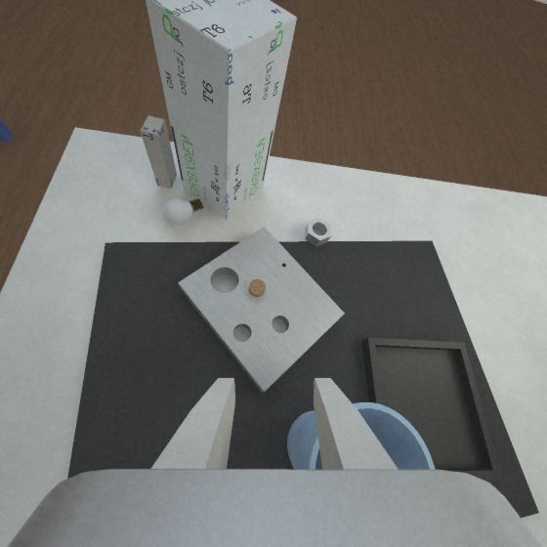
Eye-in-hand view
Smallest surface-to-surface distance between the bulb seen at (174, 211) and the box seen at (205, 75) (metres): 0.006
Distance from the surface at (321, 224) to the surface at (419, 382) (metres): 0.183
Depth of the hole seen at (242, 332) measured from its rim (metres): 0.013
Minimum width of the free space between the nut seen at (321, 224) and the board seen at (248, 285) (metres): 0.036
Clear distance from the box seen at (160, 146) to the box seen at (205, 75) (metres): 0.011
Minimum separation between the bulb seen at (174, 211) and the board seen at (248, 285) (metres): 0.055
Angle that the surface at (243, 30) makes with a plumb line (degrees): 90
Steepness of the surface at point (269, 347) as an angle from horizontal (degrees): 0
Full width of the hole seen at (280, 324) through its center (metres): 0.016
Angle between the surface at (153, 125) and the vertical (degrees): 89
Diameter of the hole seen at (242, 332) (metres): 0.015
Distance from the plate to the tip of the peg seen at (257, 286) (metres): 0.006
